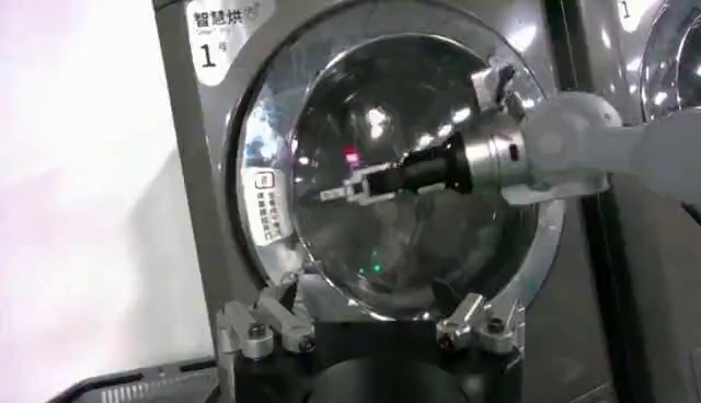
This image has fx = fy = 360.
Prompt: What is the depth value of the spot at column 252, row 225, in inches? Just the number.
Response: 21.0

Prompt: Give me the range from the camera to the spot at column 43, row 357. [inches] Just the number.
Response: 45.3

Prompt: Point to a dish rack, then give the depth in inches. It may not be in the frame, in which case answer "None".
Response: None

Prompt: Tell me the distance between the camera and the door @ column 427, row 246. [inches] Just the number. It may not be in the frame, in which case answer "None".
Response: 24.3

